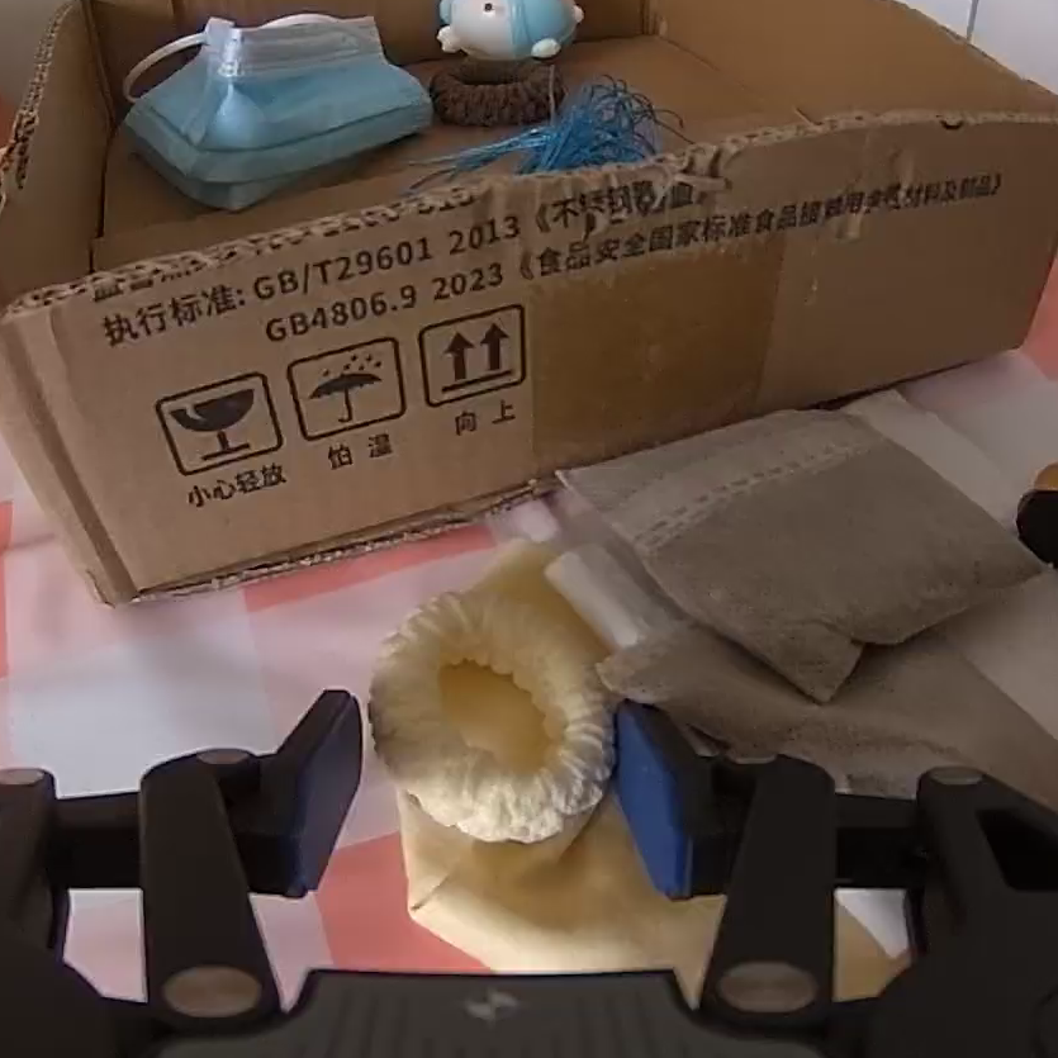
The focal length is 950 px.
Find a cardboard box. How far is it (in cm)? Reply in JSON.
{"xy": [335, 368], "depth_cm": 16.5}
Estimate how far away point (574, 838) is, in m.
0.14
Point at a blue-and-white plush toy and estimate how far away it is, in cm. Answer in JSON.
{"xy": [511, 13], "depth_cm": 32.4}
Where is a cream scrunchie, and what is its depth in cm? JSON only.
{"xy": [461, 786], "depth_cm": 14.2}
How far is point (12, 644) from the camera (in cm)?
18.7
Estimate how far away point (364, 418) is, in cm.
17.5
